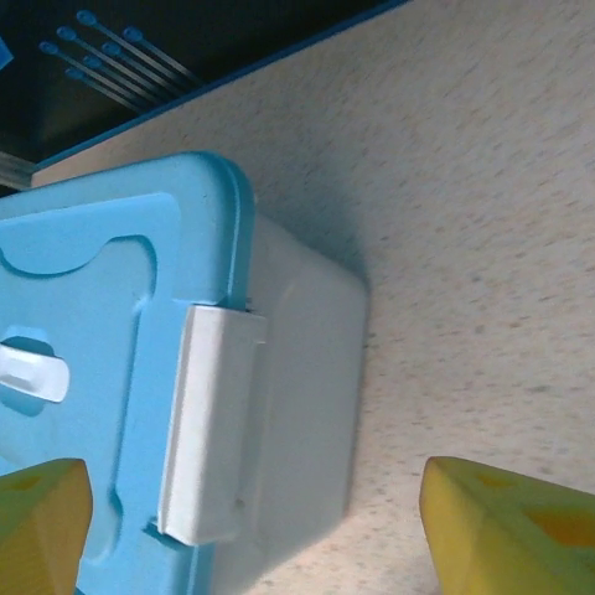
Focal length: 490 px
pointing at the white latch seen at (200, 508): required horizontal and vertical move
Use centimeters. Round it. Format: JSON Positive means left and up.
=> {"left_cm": 2, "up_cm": -8}
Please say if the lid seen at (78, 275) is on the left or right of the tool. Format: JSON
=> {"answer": "left"}
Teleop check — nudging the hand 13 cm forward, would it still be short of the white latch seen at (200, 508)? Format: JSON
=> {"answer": false}
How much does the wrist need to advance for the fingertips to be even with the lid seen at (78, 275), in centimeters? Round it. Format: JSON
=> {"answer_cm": 18}
